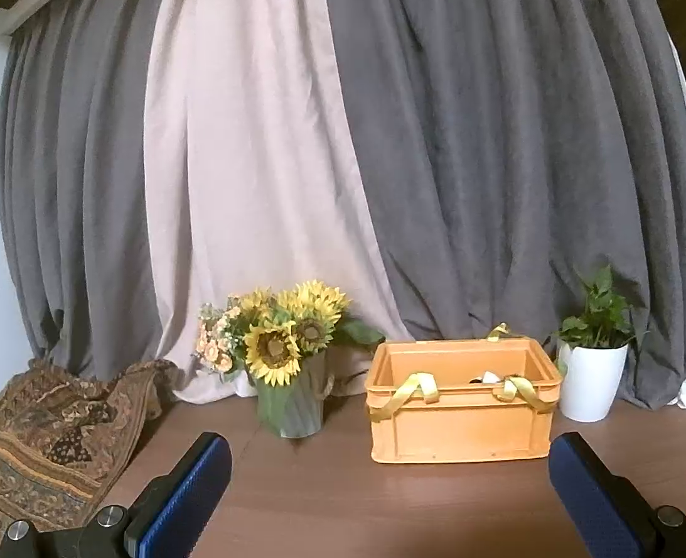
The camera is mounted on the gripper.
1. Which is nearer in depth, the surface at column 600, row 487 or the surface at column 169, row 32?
the surface at column 600, row 487
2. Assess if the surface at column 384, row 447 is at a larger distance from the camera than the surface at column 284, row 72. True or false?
false
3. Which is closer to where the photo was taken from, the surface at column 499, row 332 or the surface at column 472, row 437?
the surface at column 472, row 437
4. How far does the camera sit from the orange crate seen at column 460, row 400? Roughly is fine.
20 in
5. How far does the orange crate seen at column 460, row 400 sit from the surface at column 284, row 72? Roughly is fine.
26 in
